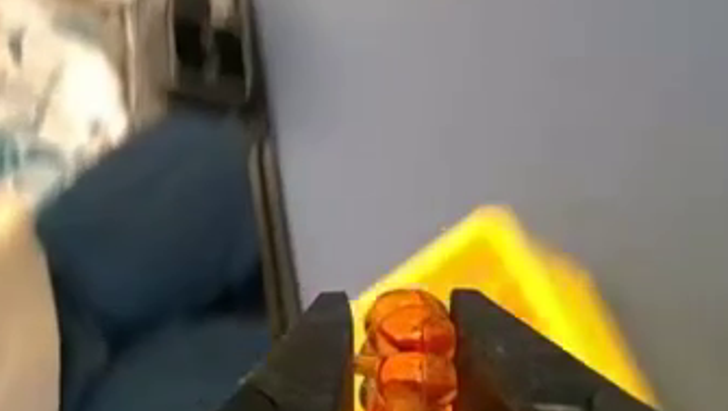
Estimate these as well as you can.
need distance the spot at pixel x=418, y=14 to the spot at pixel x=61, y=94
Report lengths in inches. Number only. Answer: 70.3
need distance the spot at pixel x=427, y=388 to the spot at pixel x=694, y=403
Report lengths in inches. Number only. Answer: 5.8
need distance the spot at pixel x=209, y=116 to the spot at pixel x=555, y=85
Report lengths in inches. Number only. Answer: 7.1
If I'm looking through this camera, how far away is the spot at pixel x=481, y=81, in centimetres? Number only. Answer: 27.1
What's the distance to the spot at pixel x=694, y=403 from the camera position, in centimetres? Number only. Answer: 20.9
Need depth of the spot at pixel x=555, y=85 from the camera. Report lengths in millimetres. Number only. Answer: 249
